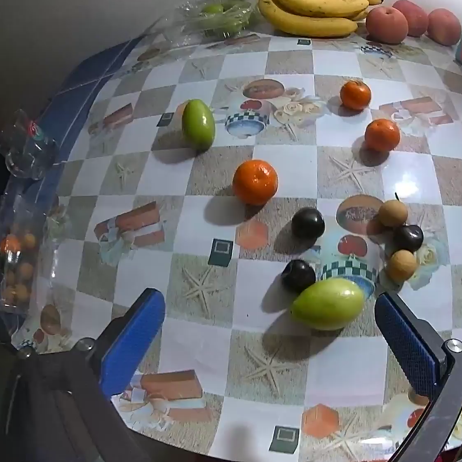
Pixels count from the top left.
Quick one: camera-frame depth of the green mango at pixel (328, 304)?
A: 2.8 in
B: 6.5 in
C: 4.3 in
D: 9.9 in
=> B
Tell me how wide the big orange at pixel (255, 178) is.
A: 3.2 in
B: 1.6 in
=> B
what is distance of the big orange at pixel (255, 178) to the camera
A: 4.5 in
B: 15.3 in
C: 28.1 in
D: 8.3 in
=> D
